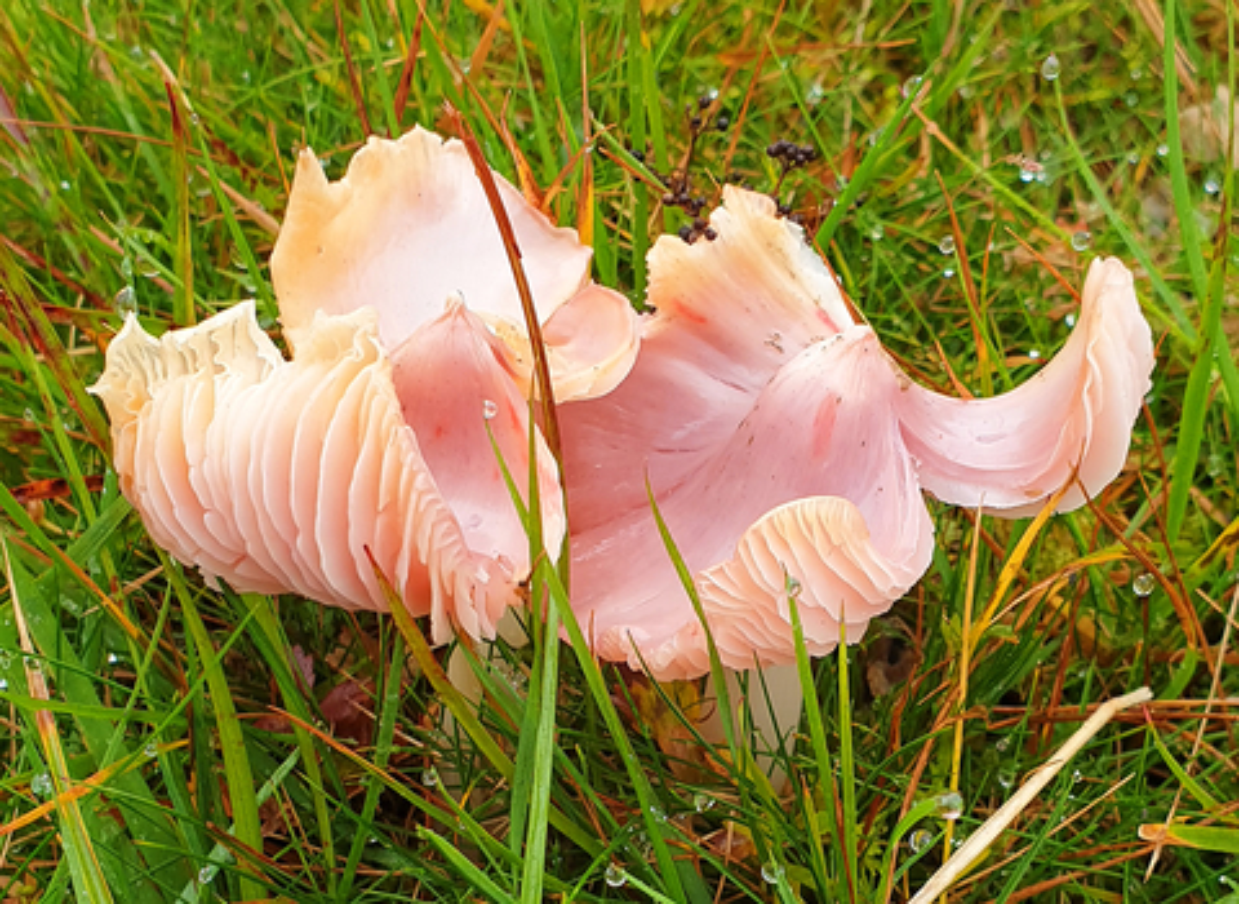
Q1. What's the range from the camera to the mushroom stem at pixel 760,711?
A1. I'd say 7.4 inches.

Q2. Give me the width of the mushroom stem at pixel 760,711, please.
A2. 0.4 inches, roughly.

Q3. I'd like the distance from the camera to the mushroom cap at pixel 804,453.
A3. The depth is 6.7 inches.

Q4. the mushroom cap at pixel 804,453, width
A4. Close to 2.3 inches.

